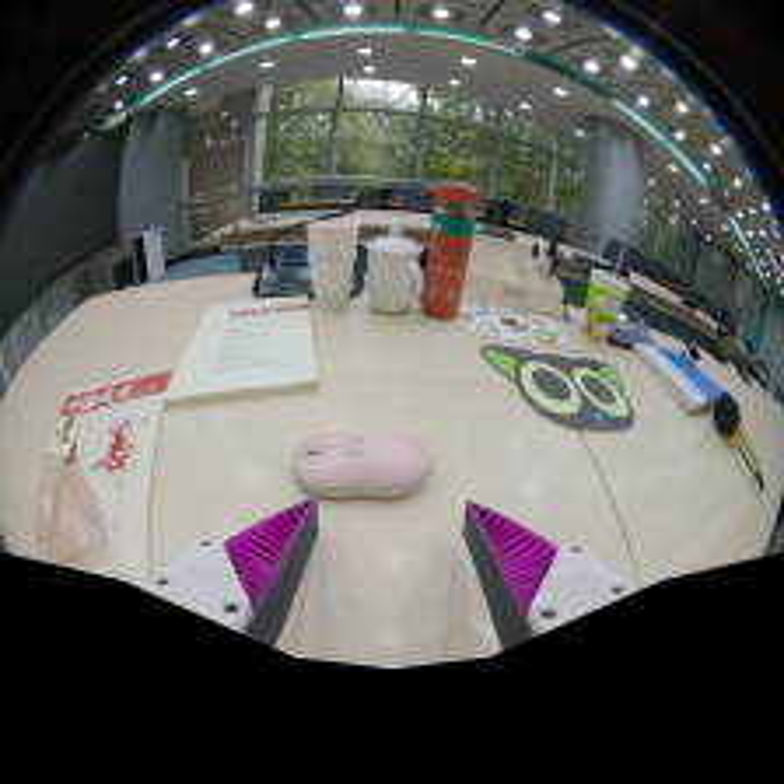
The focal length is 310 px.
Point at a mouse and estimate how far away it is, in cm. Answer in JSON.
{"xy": [362, 460], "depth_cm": 21.3}
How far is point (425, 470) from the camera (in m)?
0.219
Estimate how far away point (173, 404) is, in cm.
26.8
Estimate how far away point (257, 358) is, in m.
0.334
